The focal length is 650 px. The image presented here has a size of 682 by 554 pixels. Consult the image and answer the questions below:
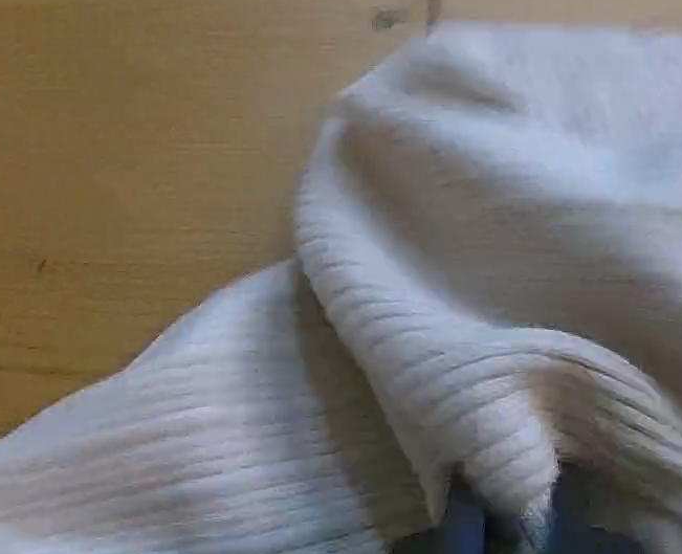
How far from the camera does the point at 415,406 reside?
0.385 feet

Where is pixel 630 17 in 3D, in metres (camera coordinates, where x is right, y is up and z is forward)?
(0.110, 0.107, 0.223)

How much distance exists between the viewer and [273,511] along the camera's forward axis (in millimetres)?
128

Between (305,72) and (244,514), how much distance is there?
0.469 ft

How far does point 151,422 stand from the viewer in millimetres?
129

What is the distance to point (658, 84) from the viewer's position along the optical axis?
0.603 feet

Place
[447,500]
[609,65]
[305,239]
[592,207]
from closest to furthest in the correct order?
[447,500], [592,207], [305,239], [609,65]

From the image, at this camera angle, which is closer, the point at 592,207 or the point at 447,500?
the point at 447,500

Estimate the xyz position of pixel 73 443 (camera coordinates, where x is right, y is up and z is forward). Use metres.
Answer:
(-0.059, -0.034, 0.127)

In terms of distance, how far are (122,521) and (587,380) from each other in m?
0.100

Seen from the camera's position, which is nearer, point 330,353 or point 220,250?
point 330,353

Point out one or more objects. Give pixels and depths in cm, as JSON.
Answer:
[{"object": "wooden worktop", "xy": [3, 74], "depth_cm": 21.9}]

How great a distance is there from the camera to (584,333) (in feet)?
0.409

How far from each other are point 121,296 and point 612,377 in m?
0.130

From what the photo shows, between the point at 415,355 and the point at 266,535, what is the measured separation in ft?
0.162

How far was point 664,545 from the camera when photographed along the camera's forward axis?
0.338ft

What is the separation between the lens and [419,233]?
14.8 cm

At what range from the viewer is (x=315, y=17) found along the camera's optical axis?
0.730 ft
